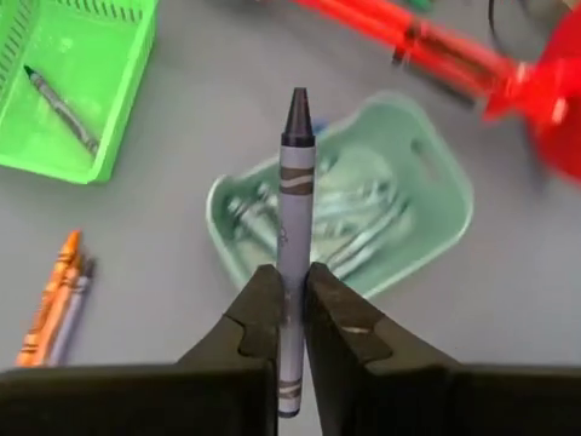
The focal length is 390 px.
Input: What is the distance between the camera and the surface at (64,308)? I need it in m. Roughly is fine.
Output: 0.25 meters
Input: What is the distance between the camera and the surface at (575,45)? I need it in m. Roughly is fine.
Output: 0.30 meters
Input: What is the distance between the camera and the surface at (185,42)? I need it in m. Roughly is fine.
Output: 0.30 meters
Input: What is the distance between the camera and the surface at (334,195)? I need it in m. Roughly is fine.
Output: 0.30 meters
